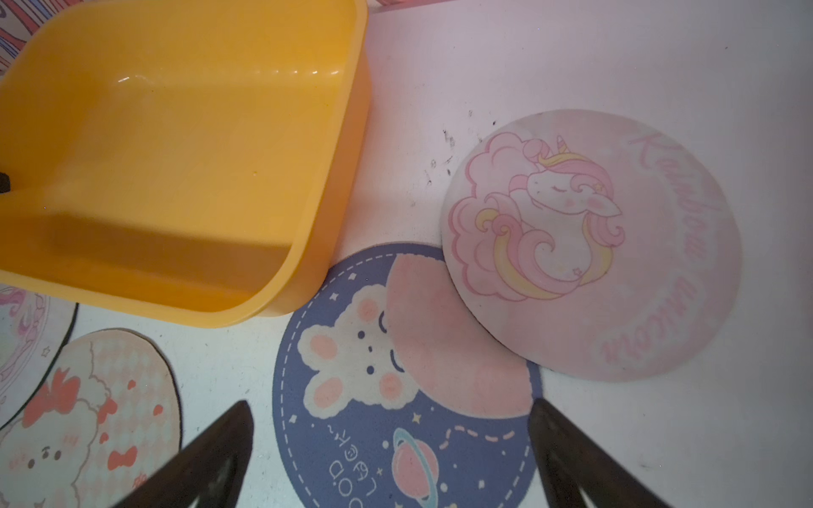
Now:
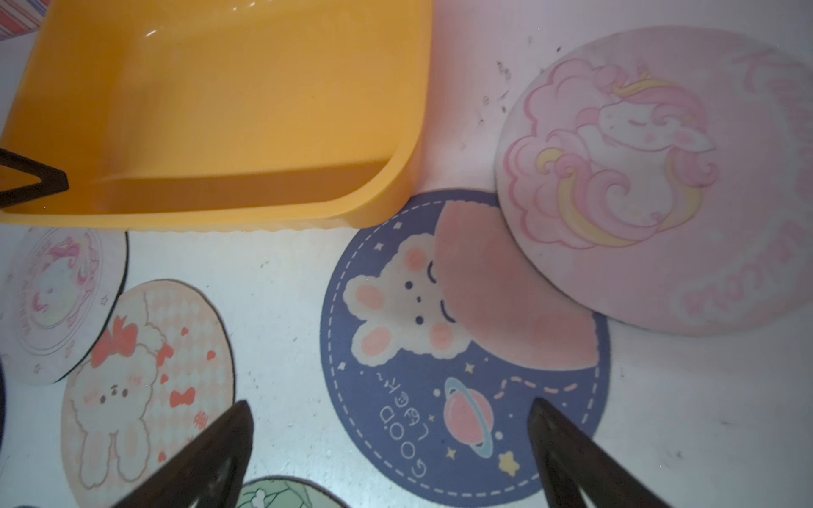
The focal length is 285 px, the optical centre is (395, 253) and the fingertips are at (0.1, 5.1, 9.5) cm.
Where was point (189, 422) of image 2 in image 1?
[127, 486]
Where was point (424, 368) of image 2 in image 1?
[374, 419]
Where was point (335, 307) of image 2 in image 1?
[290, 358]
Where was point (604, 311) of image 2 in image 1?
[536, 360]
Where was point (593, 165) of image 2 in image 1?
[524, 225]
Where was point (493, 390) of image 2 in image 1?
[438, 440]
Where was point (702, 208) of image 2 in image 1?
[613, 265]
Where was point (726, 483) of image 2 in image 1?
out of view
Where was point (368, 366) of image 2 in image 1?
[319, 418]
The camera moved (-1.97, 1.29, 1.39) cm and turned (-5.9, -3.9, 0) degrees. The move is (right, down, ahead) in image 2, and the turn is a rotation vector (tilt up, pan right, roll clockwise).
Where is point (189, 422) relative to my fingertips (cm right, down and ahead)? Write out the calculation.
In image 1: (127, 486)
Lens distortion: small, but non-square pixels can throw off triangulation
Depth by eye ≈ 21.5 cm
Right of the camera ≈ -15.6 cm
Down from the camera ≈ 11.9 cm
Offset = (right, down, depth) − fingertips = (-15.6, 11.9, 21.5) − (0.1, 5.1, 9.5) = (-15.7, 6.8, 12.0) cm
Would the fingertips close on that exact spot? no
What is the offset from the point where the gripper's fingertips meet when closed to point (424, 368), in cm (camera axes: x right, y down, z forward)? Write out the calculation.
In image 1: (374, 419)
Lens distortion: small
Without the rotation = (374, 419) rotated by (5.9, 3.9, 0) degrees = (394, 381)
Parallax in x = 394 − 424 = -30 px
Pixels from centre = 394 − 395 = -1 px
Depth = (focal length × move right − pixels from centre × move ahead) / parallax = (285 × (-1.97) − (-1) × 1.39) / (-30) = (-561.45 − (-1.39)) / (-30) = -560.06 / (-30) = 18.7 cm
Right of the camera ≈ 1.9 cm
Down from the camera ≈ 7.1 cm
Offset = (right, down, depth) − fingertips = (1.9, 7.1, 18.7) − (0.1, 5.1, 9.5) = (1.8, 2.0, 9.2) cm
Would the fingertips close on that exact spot? no
